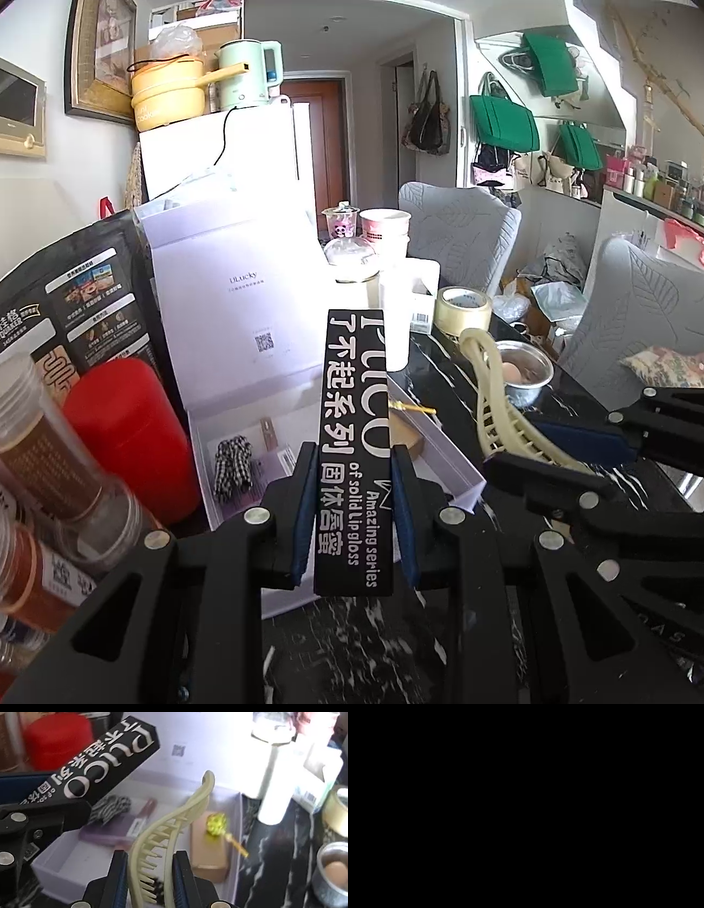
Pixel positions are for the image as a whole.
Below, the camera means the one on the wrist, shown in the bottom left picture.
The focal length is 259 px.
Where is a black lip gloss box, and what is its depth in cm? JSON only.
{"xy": [106, 764], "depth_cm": 14.6}
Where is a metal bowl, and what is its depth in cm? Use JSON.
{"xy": [343, 875], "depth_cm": 26.6}
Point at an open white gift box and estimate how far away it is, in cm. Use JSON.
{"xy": [198, 713], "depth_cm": 41.8}
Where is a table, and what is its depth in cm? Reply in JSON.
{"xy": [282, 881], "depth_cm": 30.9}
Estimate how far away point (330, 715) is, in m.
0.395
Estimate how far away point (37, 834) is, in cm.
11.1
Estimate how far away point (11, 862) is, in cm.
7.7
